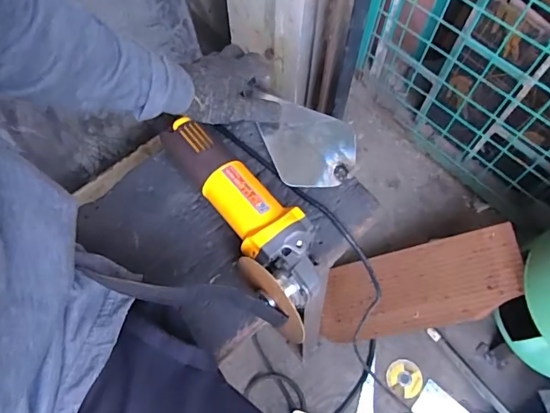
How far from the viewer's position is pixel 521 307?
721 millimetres

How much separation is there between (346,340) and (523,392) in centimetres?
32.8

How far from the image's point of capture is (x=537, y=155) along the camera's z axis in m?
0.828

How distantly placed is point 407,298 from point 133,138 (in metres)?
0.681

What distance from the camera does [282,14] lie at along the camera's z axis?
2.553 ft

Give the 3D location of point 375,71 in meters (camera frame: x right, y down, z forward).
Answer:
(0.222, -0.298, 1.011)

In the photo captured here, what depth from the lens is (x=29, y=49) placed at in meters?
0.348

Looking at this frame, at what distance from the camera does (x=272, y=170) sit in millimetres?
568

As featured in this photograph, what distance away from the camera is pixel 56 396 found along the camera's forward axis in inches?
13.45

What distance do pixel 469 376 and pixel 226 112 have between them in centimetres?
67.3

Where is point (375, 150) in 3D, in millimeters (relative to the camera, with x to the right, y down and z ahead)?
(230, -128, 1042)

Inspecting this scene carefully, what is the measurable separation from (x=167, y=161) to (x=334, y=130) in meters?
0.219

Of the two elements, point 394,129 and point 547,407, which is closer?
point 547,407

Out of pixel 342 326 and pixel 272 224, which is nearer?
pixel 272 224

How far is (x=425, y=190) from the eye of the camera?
1.006 m

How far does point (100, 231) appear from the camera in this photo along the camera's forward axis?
1.758 feet

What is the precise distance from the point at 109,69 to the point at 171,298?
0.214 meters

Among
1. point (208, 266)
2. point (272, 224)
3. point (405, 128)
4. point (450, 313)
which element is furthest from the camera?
point (405, 128)

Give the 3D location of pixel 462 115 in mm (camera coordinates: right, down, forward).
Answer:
(372, -181, 906)

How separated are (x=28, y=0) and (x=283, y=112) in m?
0.325

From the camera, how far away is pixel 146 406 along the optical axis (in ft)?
1.158

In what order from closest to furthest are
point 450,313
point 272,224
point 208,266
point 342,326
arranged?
point 272,224 < point 208,266 < point 450,313 < point 342,326

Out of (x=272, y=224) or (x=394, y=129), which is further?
(x=394, y=129)
